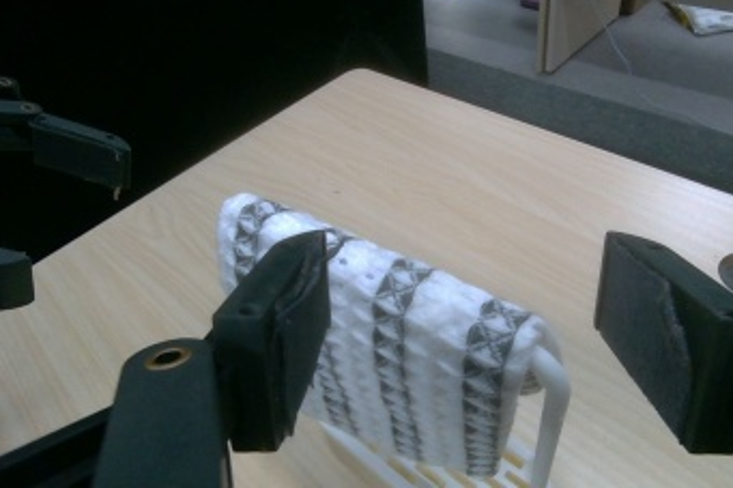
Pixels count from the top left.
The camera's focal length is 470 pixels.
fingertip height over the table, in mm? 231 millimetres.
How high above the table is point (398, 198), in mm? 0 millimetres.
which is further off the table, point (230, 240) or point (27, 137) Point (27, 137).
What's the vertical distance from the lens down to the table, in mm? 318 millimetres.
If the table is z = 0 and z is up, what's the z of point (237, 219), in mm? 195 millimetres.
